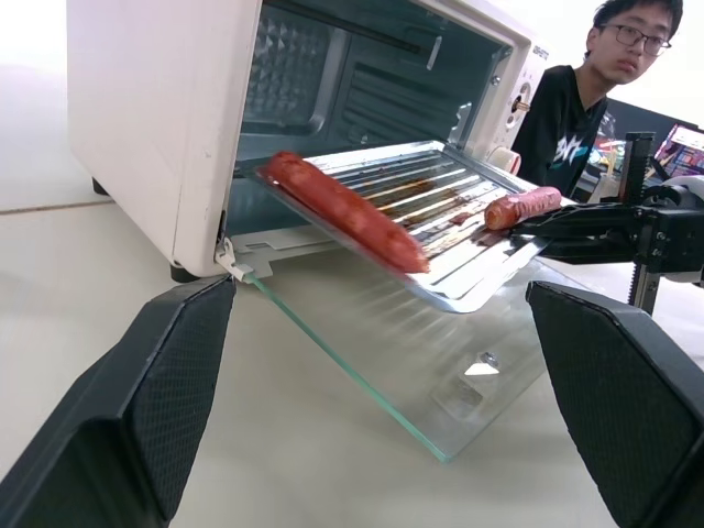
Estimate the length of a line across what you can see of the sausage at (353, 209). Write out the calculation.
Physical span ≈ 2.0 cm
Edges: (340, 229), (362, 197)
Span in the image = √((362 − 340)² + (229 − 197)²) = 39 px
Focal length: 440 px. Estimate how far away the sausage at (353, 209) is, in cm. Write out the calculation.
Depth = focal length × physical span ÷ span in the image = 440 × 2.0 ÷ 39 = 22.6 cm
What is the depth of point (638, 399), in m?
0.066
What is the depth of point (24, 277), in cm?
22.7
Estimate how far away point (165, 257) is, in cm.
27.5
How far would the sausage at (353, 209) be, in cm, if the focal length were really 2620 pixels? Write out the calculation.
Depth = focal length × physical span ÷ span in the image = 2620 × 2.0 ÷ 39 = 134.4 cm
